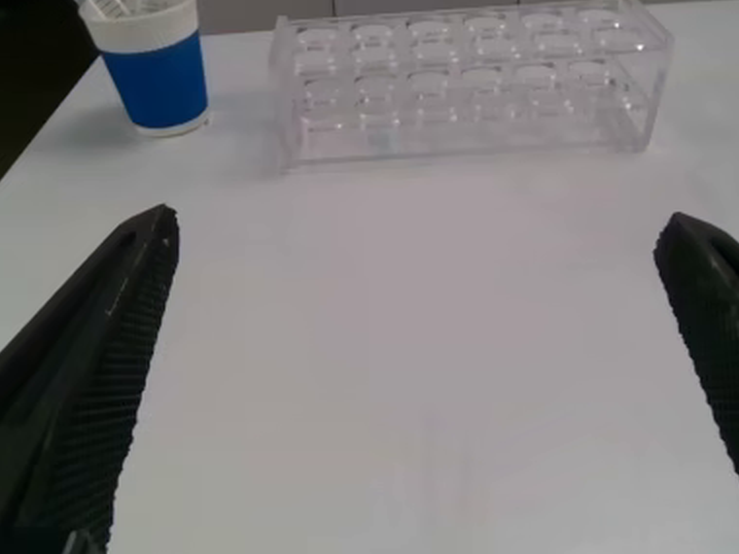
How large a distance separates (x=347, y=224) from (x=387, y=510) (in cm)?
17.6

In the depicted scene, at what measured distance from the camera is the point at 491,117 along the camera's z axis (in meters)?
0.403

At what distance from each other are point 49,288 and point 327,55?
21.2 cm

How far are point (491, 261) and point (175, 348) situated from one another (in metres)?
0.167

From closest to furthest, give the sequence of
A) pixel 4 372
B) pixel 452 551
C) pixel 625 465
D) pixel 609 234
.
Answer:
pixel 4 372
pixel 452 551
pixel 625 465
pixel 609 234

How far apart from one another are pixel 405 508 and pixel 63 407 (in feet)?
0.603

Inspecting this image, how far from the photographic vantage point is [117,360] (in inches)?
3.52

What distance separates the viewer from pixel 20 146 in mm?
2000

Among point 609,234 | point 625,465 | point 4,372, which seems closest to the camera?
point 4,372

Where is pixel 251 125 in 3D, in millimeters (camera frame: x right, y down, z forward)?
(-87, -112, 460)

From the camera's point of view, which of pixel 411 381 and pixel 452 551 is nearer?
pixel 452 551

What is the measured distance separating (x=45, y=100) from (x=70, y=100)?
2014 mm

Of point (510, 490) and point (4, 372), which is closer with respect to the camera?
point (4, 372)

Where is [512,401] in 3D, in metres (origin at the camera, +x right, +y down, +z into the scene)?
(0.060, 0.052, 0.269)

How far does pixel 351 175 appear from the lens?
1.325ft

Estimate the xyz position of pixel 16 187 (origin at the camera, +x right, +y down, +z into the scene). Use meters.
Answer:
(-0.239, -0.061, 0.418)

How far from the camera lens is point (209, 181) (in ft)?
1.345

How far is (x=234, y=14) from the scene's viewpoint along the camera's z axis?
1.235 metres

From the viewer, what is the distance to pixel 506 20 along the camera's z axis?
406 millimetres

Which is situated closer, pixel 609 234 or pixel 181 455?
pixel 181 455

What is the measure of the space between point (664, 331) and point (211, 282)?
0.226m

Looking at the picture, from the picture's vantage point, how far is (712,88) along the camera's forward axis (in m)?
0.459

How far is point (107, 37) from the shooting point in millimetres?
399
